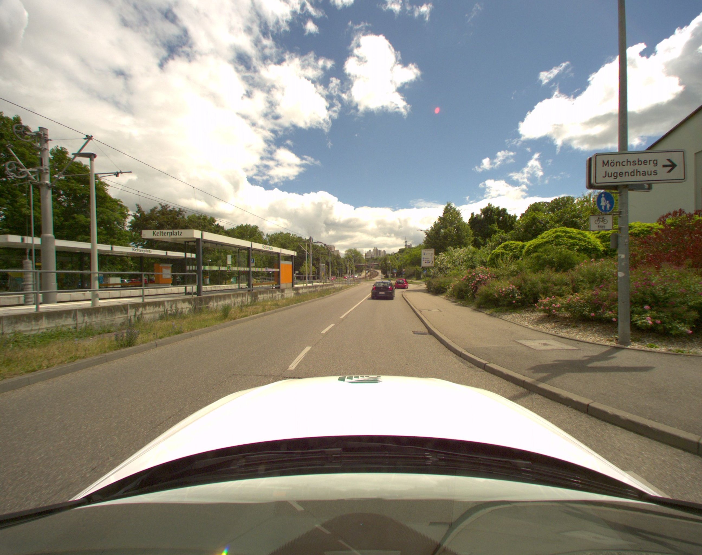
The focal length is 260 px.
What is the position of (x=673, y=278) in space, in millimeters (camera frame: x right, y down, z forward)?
(6885, 62, 5686)

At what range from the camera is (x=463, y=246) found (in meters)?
31.1

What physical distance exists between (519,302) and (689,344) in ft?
15.9

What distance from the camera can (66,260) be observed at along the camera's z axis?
30.0 metres

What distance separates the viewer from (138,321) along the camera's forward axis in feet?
25.6

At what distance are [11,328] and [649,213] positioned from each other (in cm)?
3774

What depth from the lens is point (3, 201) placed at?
16.1m

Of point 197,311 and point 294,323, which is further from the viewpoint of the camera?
point 197,311

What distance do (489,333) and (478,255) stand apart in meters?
21.7

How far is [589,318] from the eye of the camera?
687 cm

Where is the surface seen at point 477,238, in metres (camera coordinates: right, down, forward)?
(17.82, -5.38, 38.54)

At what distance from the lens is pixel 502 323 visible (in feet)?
26.6

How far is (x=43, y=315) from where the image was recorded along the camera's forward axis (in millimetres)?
5796

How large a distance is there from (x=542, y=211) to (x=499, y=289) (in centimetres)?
2080

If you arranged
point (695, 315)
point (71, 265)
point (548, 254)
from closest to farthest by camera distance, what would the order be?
1. point (695, 315)
2. point (548, 254)
3. point (71, 265)

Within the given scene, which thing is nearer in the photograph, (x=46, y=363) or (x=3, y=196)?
(x=46, y=363)

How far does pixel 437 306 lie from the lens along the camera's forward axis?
13303 mm

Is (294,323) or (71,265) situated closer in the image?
(294,323)

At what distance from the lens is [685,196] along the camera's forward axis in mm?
20169

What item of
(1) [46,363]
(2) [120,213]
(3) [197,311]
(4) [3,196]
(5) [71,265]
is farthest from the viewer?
(5) [71,265]

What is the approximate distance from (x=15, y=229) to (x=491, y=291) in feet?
96.1

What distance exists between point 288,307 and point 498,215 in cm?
4353

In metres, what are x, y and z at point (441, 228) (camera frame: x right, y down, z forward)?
(10.39, -5.70, 31.71)
